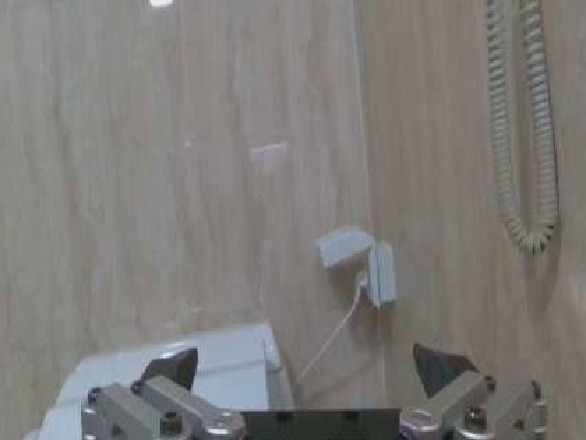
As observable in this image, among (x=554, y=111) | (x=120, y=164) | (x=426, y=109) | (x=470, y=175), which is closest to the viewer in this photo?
(x=554, y=111)

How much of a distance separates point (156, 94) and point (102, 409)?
989 millimetres

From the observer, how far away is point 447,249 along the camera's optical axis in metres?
0.681

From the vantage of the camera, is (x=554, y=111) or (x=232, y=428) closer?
(x=232, y=428)

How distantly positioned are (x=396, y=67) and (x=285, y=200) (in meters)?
0.376

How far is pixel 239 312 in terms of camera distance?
1095mm

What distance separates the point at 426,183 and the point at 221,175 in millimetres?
517

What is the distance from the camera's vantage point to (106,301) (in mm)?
1053

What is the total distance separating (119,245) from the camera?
1.056m

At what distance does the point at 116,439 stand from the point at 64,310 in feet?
3.347

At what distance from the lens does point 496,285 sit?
0.550 metres

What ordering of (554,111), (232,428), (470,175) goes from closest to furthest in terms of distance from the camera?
(232,428) → (554,111) → (470,175)

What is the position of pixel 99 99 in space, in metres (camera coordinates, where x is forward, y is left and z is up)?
(1.047, 0.453, 0.211)

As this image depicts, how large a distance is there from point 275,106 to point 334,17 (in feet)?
0.703

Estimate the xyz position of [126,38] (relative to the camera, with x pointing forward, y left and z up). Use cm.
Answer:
(105.0, 39.2, 31.9)

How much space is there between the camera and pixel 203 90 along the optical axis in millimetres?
1068

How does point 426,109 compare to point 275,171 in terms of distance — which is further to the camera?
point 275,171

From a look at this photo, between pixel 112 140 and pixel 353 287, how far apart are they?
2.061 feet

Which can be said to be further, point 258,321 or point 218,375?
point 258,321

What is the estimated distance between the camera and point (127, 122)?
1054 millimetres

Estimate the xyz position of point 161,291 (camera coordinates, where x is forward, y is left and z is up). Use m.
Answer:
(1.072, 0.316, -0.127)

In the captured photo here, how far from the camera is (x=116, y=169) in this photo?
1.053 metres

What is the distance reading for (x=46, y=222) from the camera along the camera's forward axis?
1.035 meters
